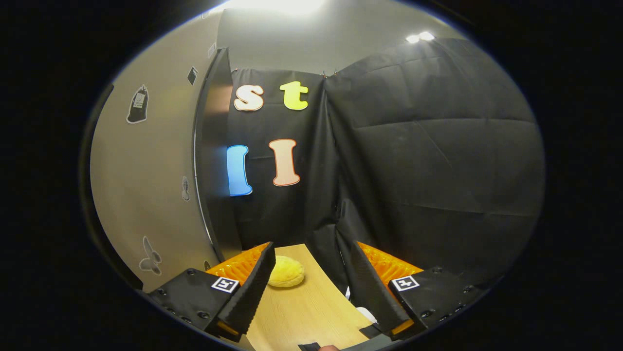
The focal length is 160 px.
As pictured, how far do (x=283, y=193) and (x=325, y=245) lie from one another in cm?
49.1

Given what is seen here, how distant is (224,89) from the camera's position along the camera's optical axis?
1.242 feet

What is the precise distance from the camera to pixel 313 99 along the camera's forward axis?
3.211 feet

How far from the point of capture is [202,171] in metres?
0.268

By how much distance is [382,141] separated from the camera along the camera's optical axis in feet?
2.036

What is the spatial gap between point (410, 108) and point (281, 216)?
93.4 cm

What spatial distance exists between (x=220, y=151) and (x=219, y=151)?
0.021 metres

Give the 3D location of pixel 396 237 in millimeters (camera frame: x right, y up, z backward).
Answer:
(388, -306, -591)

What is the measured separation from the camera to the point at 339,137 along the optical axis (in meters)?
0.900

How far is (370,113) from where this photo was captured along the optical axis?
661 mm

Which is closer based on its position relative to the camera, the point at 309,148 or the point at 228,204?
the point at 228,204

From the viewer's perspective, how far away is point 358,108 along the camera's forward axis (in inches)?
28.47

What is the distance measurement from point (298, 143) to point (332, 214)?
1.840 feet

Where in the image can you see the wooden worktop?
[311,312]

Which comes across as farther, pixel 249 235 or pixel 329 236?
pixel 329 236

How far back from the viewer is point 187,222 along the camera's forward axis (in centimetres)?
18.9

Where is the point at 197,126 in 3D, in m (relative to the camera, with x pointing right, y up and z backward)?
(-0.244, 0.127, -0.242)

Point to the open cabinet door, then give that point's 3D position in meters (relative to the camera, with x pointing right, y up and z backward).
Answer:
(214,161), at (-0.270, 0.056, -0.362)

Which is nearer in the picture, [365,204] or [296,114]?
[365,204]

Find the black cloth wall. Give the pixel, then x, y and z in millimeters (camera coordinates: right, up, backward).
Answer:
(428, 161), at (428, 75, -450)
